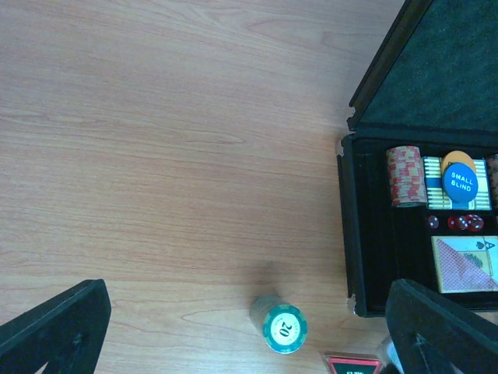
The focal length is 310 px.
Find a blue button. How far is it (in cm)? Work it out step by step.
Position in the image: (461, 186)
Endpoints: (460, 164), (460, 202)
Span in pixels = 202 - 164 = 38 px
Real span ~ 4.7 cm
Distance from the camera = focal length * real span / span in pixels = 310 * 4.7 / 38 = 38.3 cm
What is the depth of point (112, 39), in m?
0.376
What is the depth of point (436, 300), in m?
0.074
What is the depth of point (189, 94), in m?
0.375
